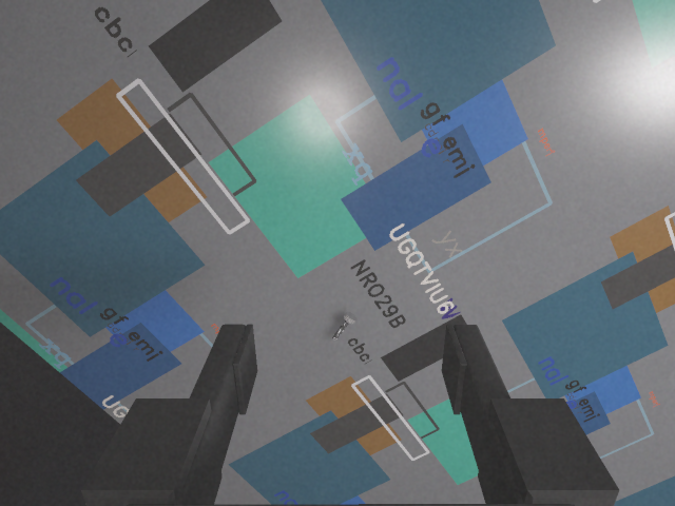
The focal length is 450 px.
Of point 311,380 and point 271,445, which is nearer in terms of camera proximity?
point 311,380

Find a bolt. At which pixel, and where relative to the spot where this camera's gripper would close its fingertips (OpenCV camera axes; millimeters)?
[348,320], offset (2, 4, 92)

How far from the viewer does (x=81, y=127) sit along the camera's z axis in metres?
0.209

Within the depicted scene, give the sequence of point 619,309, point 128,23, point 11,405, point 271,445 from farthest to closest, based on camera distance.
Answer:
1. point 11,405
2. point 271,445
3. point 619,309
4. point 128,23

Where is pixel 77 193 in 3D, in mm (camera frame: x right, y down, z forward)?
(-125, -29, 222)

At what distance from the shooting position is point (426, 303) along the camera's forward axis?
0.840 feet

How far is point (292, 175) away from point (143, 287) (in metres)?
0.101

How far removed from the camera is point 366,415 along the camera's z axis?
28.9 cm

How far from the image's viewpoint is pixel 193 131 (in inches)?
8.34

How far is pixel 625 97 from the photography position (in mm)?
213

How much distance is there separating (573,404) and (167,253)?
268mm

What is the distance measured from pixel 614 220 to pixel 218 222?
209 millimetres

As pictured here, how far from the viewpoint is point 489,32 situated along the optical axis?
19.9cm

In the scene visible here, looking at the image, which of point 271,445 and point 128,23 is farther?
point 271,445

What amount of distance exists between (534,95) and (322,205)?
113mm

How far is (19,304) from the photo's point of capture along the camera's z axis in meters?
0.245

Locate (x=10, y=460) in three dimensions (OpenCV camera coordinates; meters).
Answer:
(-0.847, 0.536, 1.197)

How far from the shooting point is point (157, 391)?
10.78 inches
